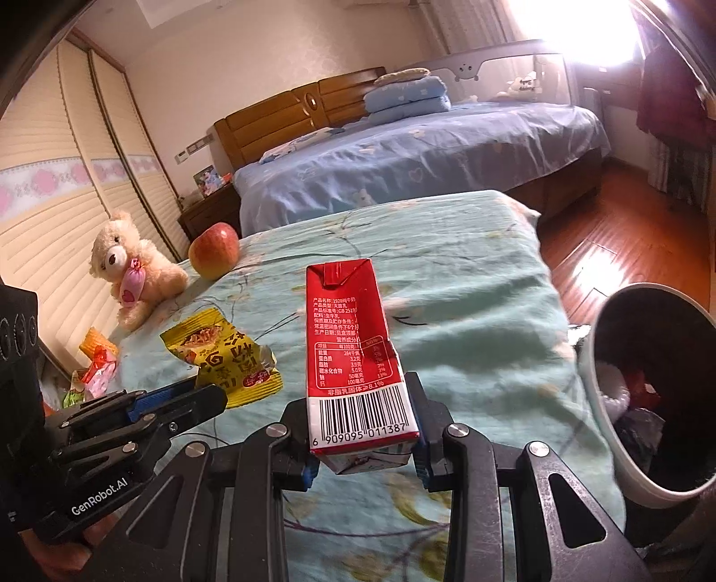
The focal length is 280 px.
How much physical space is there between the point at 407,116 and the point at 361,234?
1.539 meters

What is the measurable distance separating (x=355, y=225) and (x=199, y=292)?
27.2 centimetres

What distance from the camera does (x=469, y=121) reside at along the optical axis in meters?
0.636

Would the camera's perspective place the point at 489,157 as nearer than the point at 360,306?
No

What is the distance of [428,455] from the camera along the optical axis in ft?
0.228

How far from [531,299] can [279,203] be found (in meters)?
0.496

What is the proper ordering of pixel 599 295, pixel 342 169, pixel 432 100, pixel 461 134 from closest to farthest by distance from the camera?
pixel 342 169 < pixel 461 134 < pixel 599 295 < pixel 432 100

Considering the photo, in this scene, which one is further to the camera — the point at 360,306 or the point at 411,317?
the point at 411,317

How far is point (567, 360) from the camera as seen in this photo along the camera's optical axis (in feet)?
0.435

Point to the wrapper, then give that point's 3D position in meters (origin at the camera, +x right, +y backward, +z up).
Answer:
(223, 353), at (-0.077, -0.137, -0.025)

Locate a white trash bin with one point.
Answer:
[645, 394]

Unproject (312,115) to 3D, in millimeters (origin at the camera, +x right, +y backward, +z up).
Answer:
(-470, -2052, 1755)

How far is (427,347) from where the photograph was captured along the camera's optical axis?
17.7cm

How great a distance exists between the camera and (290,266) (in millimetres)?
341

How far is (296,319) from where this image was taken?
0.253m

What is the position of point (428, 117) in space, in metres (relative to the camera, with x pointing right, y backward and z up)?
(0.352, -1.223, 1.045)

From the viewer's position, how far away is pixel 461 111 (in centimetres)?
122.5

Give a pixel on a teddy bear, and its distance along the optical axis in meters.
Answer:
(130, 268), 0.357 meters

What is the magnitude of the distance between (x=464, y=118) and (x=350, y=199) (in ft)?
1.621

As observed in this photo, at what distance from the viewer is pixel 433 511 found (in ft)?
0.338
